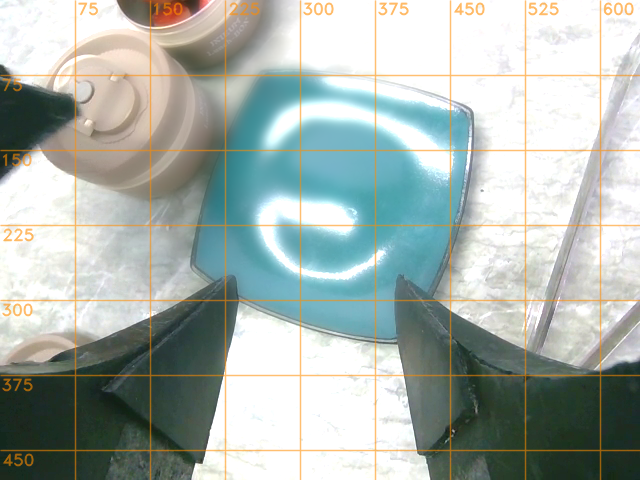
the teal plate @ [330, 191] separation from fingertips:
0.15 m
